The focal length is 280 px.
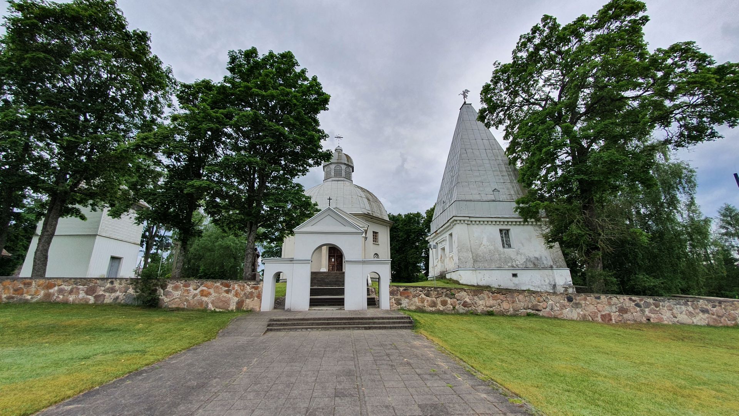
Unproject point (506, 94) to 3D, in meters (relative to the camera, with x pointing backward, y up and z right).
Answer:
(-18.67, 7.49, 9.07)

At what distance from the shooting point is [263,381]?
423 cm

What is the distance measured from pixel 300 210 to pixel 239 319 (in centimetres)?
506

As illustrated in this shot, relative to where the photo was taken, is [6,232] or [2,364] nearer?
[2,364]

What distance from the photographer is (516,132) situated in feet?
58.0

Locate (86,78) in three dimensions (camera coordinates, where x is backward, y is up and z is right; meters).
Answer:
(-11.75, 5.39, -11.80)

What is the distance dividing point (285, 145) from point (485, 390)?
11343 mm

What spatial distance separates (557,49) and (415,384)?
66.5ft

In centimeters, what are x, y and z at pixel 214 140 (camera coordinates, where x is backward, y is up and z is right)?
(-1234, 294, -678)

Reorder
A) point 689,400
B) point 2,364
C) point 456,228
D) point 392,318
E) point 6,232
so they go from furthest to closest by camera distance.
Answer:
point 456,228, point 6,232, point 392,318, point 2,364, point 689,400

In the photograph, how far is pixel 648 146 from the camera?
15.0 meters

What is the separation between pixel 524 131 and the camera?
15664 millimetres

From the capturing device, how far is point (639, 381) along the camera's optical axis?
473 cm

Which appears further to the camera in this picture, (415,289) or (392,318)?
(415,289)

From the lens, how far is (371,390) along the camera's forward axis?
389 centimetres

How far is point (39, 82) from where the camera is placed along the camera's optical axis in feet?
36.3

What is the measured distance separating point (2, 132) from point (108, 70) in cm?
413

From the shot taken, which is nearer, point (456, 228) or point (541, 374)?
point (541, 374)

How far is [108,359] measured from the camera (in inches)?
201

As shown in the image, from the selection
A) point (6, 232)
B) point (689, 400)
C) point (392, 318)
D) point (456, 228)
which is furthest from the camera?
point (456, 228)

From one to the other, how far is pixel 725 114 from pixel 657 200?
5.76 m

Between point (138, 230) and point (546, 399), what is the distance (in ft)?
90.4

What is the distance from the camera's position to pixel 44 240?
36.1 feet
